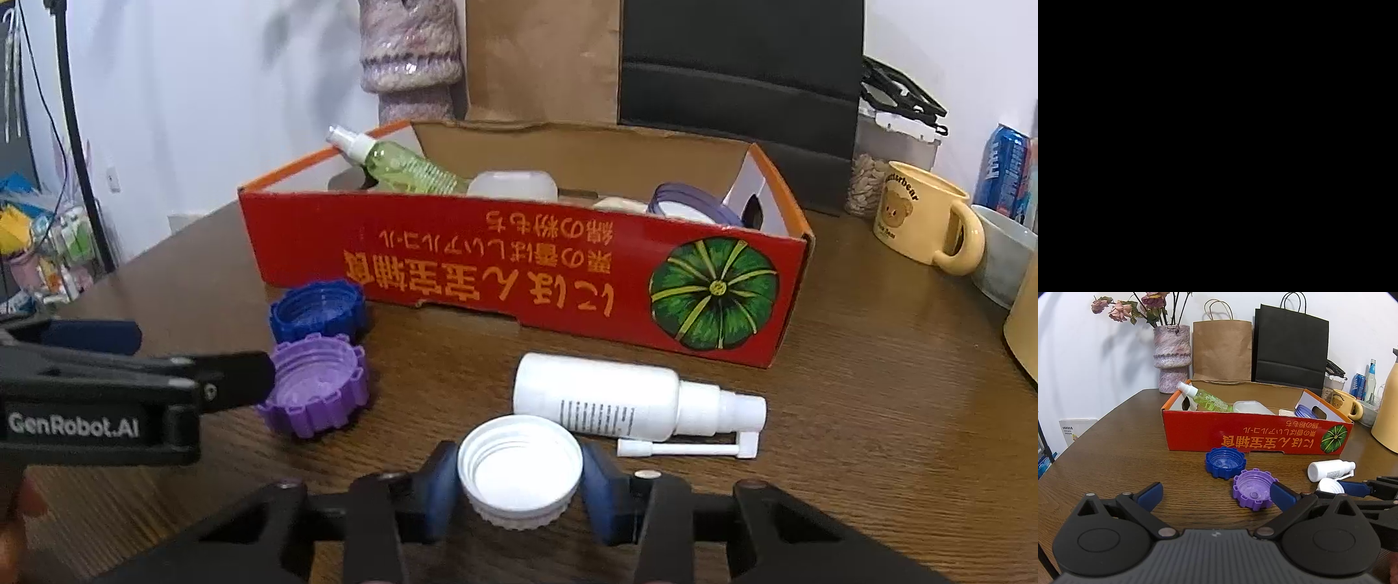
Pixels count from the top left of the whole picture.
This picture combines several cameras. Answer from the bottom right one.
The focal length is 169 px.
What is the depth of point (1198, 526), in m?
0.157
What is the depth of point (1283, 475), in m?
0.223
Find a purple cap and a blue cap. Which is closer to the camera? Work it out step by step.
Purple cap: at (1253, 492), depth ≈ 18.2 cm
Blue cap: at (1225, 463), depth ≈ 22.7 cm
Depths: 18.2 < 22.7
Closer to the camera: purple cap
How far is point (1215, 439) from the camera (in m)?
0.253
